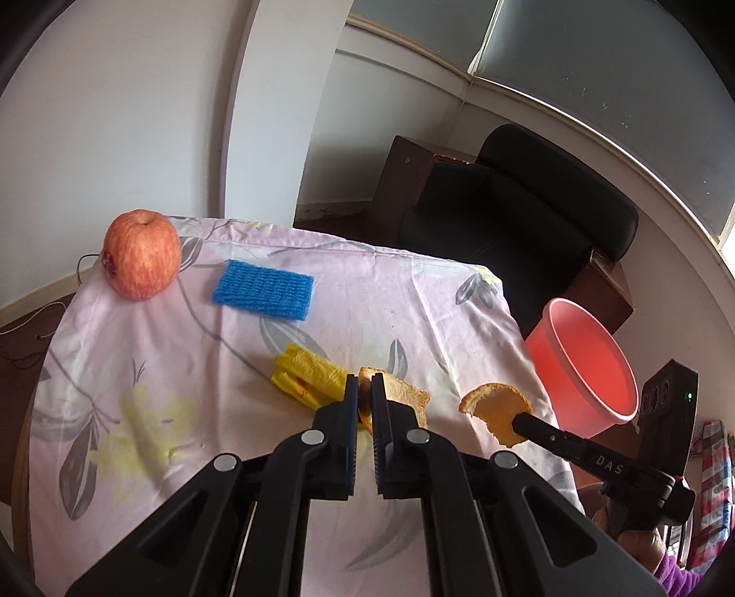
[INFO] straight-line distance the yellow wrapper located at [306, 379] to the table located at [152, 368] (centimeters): 12.3
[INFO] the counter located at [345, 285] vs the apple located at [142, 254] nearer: apple
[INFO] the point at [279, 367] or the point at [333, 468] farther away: point at [279, 367]
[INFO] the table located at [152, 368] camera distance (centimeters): 16.8
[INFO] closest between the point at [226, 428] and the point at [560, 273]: point at [226, 428]
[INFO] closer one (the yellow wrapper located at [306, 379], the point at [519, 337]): yellow wrapper located at [306, 379]
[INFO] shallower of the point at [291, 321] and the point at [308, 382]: point at [308, 382]
